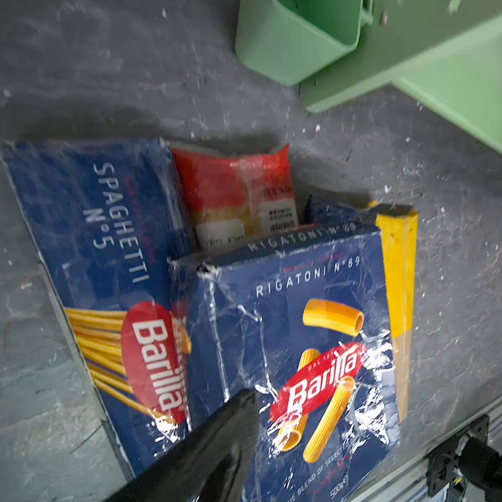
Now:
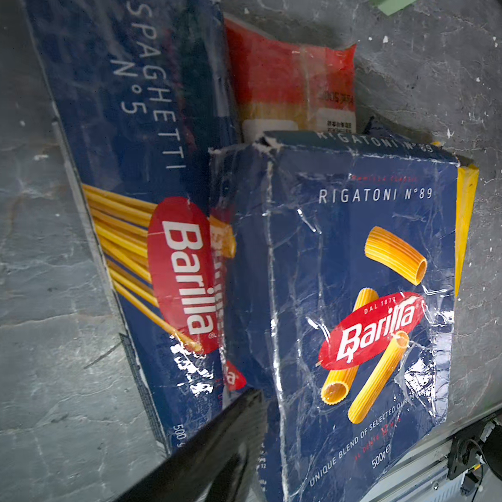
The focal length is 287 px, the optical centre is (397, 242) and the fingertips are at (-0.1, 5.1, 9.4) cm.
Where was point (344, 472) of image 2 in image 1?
out of view
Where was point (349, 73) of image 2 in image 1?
[284, 169]
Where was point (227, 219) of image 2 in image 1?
[184, 321]
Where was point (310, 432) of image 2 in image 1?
[269, 477]
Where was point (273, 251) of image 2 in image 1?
[220, 344]
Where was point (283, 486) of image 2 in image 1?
out of view
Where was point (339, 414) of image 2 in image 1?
[295, 458]
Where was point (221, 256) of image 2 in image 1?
[181, 351]
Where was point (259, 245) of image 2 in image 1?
[209, 341]
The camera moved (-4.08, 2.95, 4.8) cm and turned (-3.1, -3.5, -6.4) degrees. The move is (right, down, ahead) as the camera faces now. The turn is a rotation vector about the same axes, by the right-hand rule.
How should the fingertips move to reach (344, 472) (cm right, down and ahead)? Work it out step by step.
In image 1: out of view, so can't triangulate
Estimated depth ≈ 17.1 cm
Right of the camera ≈ -3.2 cm
Down from the camera ≈ 12.9 cm
From the fingertips = (right, down, depth) - fingertips = (-3.2, 12.9, 17.1) - (-0.1, 5.1, 9.4) = (-3.1, 7.8, 7.7) cm
Between the fingers? no
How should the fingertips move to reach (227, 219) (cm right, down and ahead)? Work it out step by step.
In image 1: (184, 321)
Lens distortion: small, but non-square pixels can throw off triangulation
Estimated depth ≈ 11.8 cm
Right of the camera = (x - centre x) · depth / focal length = (227 - 397) · 11.8 / 287 = -7.0 cm
Down from the camera = (y - centre y) · depth / focal length = (219 - 242) · 11.8 / 287 = -0.9 cm
From the fingertips = (right, down, depth) - fingertips = (-7.0, -0.9, 11.8) - (-0.1, 5.1, 9.4) = (-6.9, -6.0, 2.4) cm
Between the fingers? no
